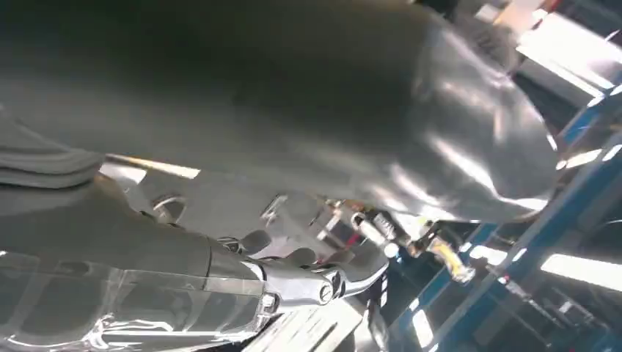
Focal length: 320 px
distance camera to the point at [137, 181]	64.5 inches
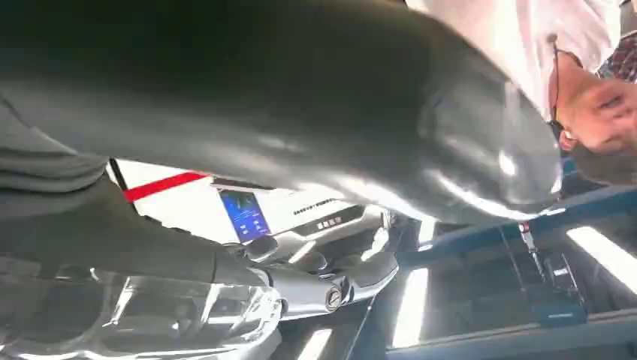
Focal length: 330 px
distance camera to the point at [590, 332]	68.8 inches
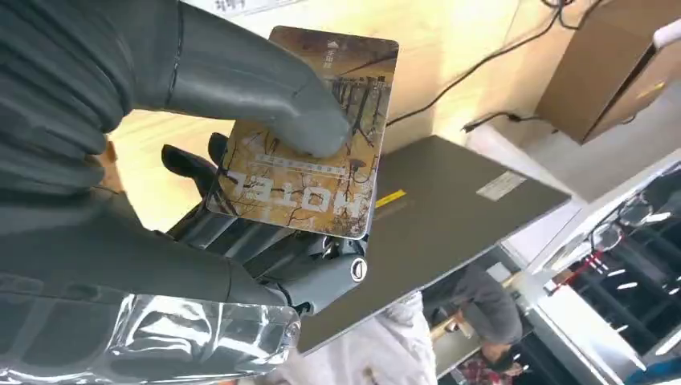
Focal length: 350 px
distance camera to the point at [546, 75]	26.8 inches
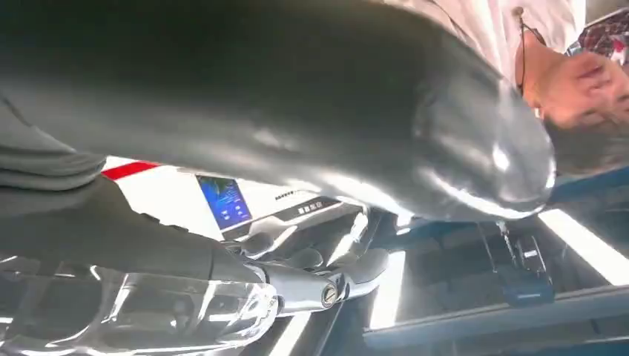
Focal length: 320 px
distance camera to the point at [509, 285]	72.7 inches
